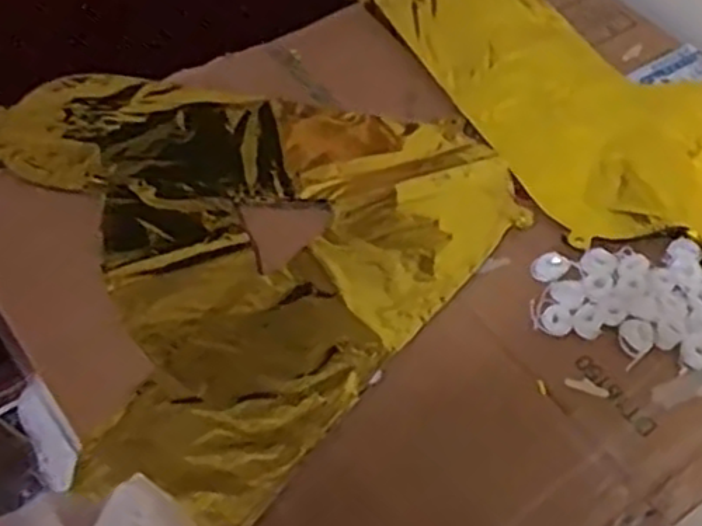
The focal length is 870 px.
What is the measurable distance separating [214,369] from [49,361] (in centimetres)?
21.7

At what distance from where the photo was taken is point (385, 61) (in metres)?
0.726

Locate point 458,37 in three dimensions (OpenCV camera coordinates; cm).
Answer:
(9.1, -19.1, 74.1)

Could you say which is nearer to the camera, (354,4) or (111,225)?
(111,225)

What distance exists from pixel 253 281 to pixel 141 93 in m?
0.206

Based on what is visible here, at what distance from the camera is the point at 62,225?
65.2 centimetres

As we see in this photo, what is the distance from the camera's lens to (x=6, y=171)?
656mm

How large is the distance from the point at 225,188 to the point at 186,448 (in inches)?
8.04

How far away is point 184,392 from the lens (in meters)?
0.542

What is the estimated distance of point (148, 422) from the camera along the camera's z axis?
1.755ft

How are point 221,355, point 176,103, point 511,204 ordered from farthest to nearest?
1. point 176,103
2. point 511,204
3. point 221,355

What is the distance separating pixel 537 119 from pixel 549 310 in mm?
180

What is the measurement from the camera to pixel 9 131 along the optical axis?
2.201ft

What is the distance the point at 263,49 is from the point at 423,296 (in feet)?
0.929

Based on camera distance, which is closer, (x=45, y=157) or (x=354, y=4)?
(x=45, y=157)

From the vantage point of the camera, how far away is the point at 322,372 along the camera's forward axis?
55.1 cm

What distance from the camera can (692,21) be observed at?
0.736 m

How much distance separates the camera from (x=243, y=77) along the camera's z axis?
71.8 centimetres

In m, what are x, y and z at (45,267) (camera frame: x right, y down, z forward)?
(-0.229, 0.003, 0.663)

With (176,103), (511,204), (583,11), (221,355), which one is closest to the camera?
(221,355)

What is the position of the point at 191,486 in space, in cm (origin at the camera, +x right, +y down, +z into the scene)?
(-9.3, 13.0, 51.2)

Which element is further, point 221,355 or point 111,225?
point 111,225

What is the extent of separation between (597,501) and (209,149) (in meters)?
0.367
